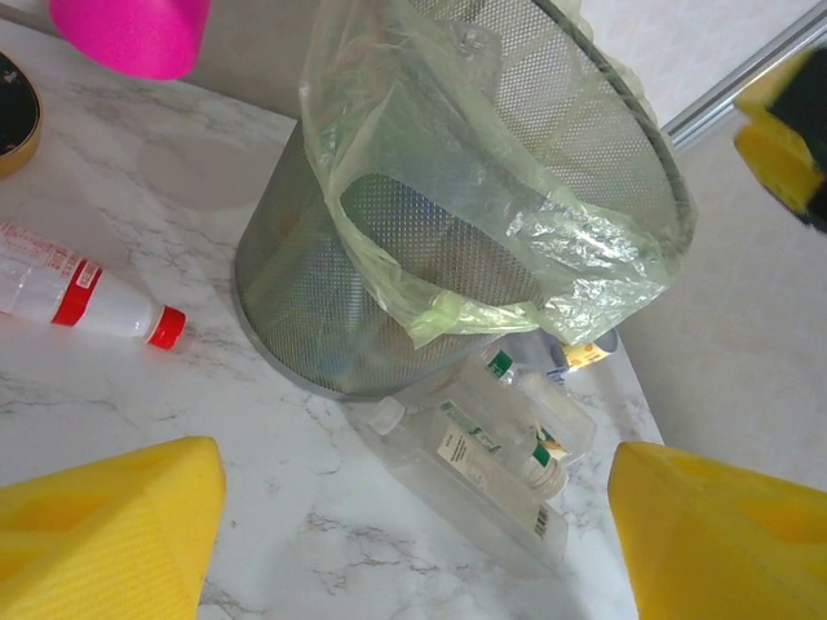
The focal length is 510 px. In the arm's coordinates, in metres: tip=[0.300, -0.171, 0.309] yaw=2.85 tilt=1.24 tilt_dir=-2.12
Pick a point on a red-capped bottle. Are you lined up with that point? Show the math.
Red-capped bottle: pixel (78, 292)
Spot straight below the gripper: (122, 604)
Error right in the image ~ -0.087 m
Error up in the image ~ 0.163 m
Image right, in the arm's axes = (cos(yaw), sin(yaw)) = (cos(2.85), sin(2.85)) = (-0.958, 0.287)
Image up, in the arm's axes = (-sin(yaw), cos(yaw)) = (-0.287, -0.958)
Move = error right * image right + error up * image up = -0.087 * (-0.958, 0.287) + 0.163 * (-0.287, -0.958) = (0.037, -0.181) m
New position = tip + move = (0.300, -0.171) + (0.037, -0.181) = (0.337, -0.352) m
Distance to move = sqrt(0.037**2 + (-0.181)**2) = 0.185 m
Lined up (within 0.02 m)? 0.185 >= 0.02, so no
